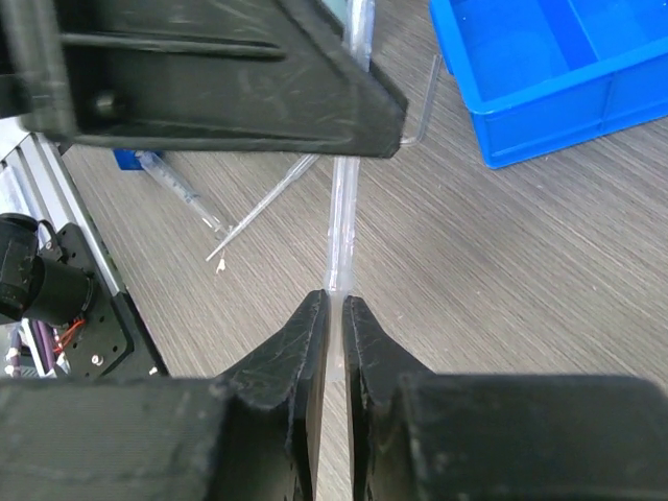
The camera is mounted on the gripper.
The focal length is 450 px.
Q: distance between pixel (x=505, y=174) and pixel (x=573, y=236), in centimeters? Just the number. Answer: 7.2
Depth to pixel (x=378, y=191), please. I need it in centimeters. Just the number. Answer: 39.9
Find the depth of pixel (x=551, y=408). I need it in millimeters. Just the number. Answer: 32
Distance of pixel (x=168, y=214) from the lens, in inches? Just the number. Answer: 19.3
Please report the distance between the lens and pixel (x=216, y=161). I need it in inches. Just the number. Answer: 19.2
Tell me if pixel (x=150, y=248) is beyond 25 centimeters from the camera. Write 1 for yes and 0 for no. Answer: 1
